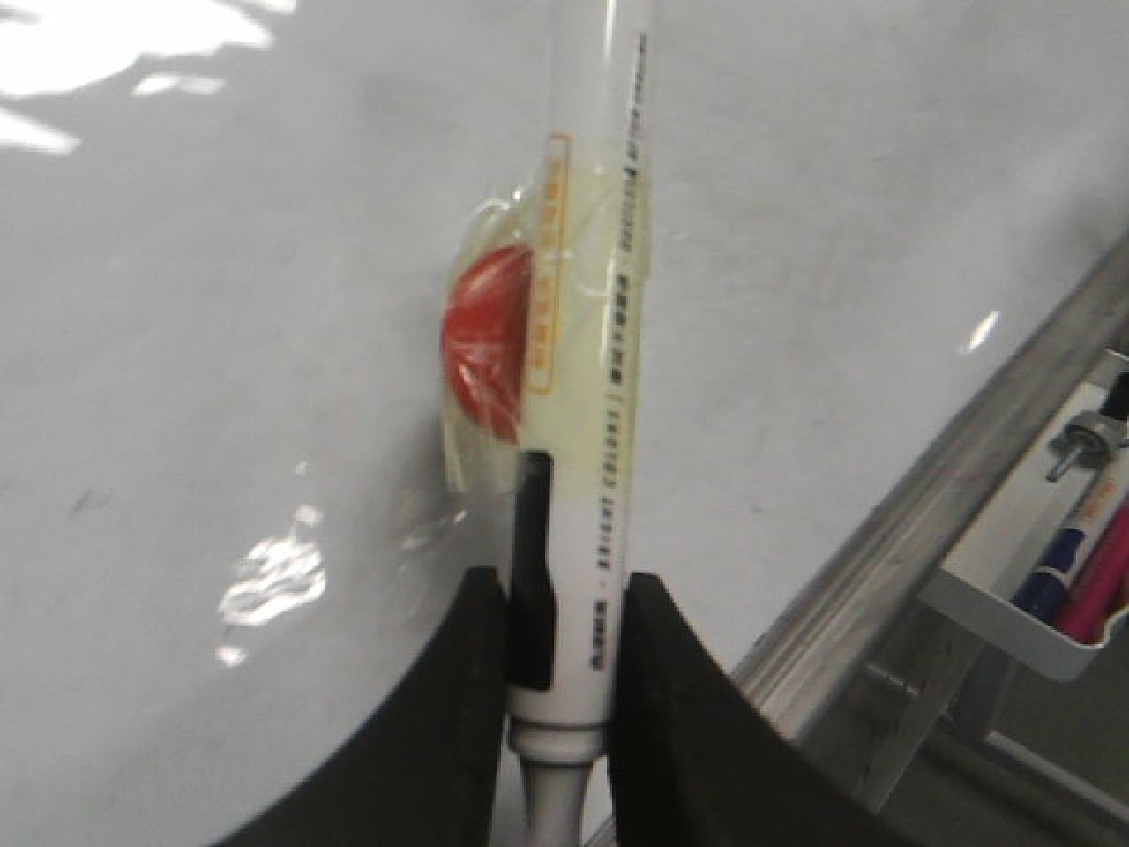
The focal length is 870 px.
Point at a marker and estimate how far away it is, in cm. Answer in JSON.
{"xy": [591, 353], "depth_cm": 10.7}
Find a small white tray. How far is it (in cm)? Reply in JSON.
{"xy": [1006, 532], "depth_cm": 41.8}
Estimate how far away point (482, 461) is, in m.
0.119
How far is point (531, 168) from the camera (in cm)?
18.2
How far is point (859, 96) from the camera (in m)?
0.244
